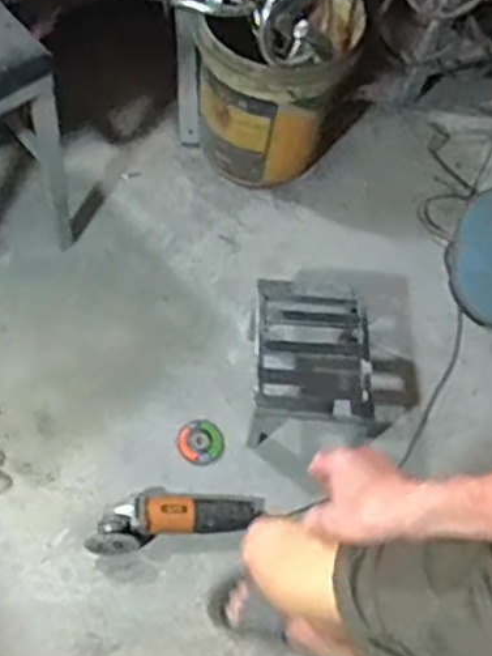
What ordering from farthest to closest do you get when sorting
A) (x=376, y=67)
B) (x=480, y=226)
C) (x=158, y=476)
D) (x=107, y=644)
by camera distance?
(x=376, y=67) → (x=480, y=226) → (x=158, y=476) → (x=107, y=644)

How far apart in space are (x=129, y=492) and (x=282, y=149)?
2.443ft

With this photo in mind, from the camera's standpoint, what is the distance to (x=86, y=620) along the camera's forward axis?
1.25m

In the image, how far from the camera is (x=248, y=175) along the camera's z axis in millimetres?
1653

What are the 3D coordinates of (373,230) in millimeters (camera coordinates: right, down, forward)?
(265, -203, 1659)

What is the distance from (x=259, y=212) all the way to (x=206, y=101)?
0.842 ft

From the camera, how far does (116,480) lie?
4.433 ft

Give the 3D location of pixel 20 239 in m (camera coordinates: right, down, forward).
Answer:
(-0.457, -0.178, 1.536)

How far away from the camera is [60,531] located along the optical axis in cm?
129.6

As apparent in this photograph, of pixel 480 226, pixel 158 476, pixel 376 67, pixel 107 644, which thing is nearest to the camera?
pixel 107 644

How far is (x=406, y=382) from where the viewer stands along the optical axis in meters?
1.52

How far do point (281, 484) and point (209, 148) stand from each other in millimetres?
751

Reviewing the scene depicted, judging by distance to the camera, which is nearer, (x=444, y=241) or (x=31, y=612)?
(x=31, y=612)

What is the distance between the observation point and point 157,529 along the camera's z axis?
1.27 meters

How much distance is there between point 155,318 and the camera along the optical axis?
4.926 feet

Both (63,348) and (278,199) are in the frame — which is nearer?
(63,348)

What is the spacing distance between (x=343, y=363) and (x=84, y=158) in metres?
0.75

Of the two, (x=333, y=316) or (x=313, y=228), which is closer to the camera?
(x=333, y=316)

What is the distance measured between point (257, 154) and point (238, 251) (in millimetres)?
202

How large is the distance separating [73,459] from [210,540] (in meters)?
0.28

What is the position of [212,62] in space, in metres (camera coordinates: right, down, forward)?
(-0.064, -0.490, 1.444)

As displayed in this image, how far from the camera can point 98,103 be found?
5.679 ft

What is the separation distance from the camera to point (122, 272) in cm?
152.4
